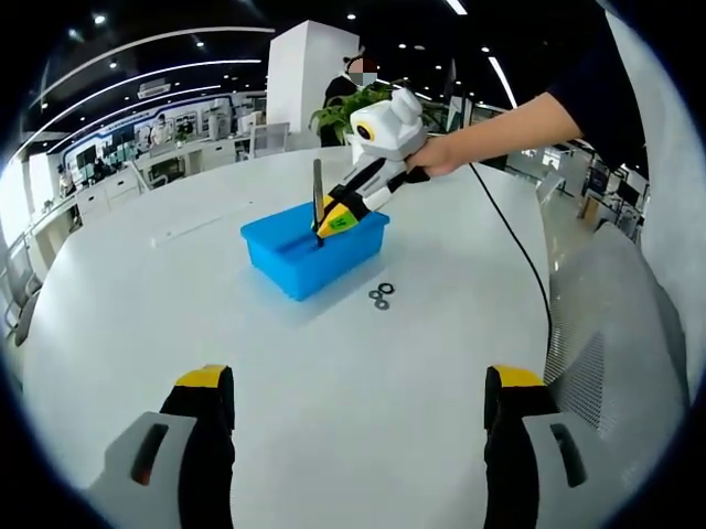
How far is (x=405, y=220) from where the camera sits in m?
0.437

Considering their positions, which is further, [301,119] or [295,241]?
[301,119]

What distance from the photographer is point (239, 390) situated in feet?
0.502

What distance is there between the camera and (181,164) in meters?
2.526

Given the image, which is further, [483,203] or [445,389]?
[483,203]

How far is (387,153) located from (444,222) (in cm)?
25.6

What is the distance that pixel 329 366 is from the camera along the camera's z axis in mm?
185

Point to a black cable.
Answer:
(524, 252)

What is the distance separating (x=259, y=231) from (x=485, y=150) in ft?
1.046

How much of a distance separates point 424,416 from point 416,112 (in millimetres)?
289

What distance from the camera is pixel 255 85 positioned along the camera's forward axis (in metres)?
3.788

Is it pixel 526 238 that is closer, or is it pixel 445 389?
pixel 445 389

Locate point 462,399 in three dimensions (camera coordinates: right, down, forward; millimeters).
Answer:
(89, 113, 160)

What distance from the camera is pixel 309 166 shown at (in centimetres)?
79.1

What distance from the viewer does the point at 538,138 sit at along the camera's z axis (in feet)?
0.639

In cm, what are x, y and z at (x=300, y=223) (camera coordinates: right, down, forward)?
(-8.6, -6.5, 34.0)

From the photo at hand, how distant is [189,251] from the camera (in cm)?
30.5

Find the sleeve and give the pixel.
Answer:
(601,89)

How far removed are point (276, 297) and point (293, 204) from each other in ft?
0.927
